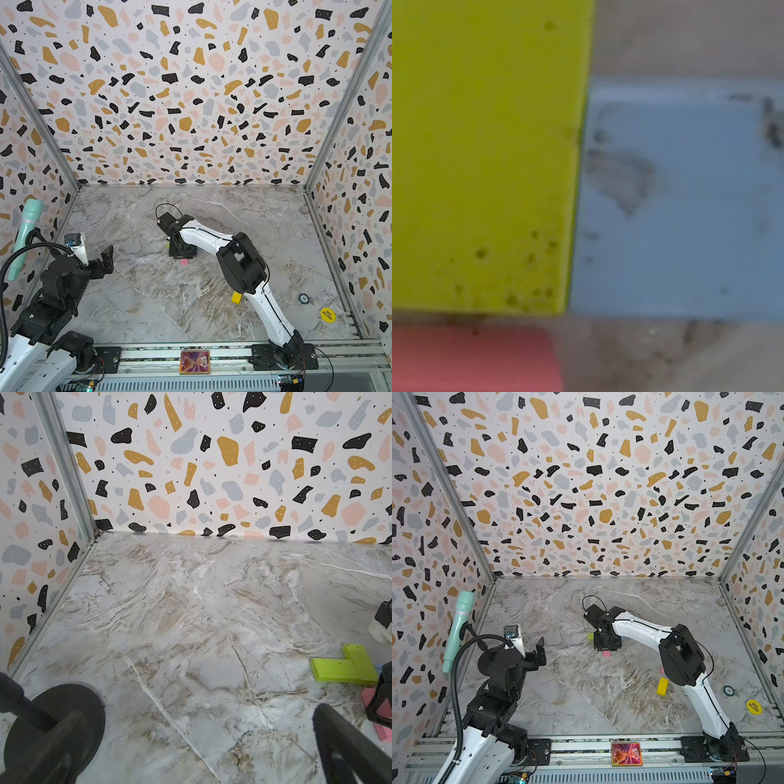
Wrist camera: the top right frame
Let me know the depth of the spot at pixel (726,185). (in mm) ~70 mm
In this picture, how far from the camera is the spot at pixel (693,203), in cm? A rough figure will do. ~7 cm
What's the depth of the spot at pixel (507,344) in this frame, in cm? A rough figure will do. ~8 cm
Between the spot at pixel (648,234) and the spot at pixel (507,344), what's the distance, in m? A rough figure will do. ~0.03 m
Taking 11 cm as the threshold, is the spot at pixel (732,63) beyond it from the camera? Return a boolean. False
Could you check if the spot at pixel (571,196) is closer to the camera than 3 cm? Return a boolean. False
